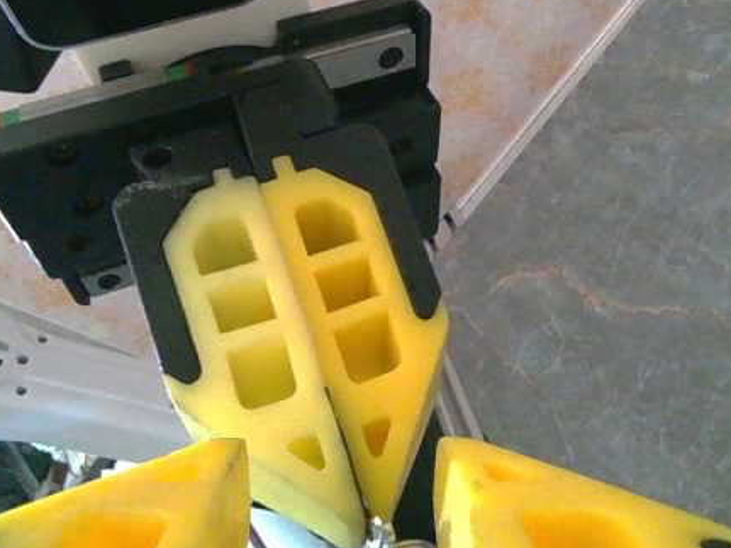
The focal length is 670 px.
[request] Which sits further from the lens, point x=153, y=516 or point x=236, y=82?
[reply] point x=236, y=82
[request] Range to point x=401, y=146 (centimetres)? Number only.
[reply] 17.0
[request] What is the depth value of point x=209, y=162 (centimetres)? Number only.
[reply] 12.3
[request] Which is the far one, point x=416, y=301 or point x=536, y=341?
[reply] point x=536, y=341
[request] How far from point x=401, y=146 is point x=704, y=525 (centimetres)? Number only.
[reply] 11.8
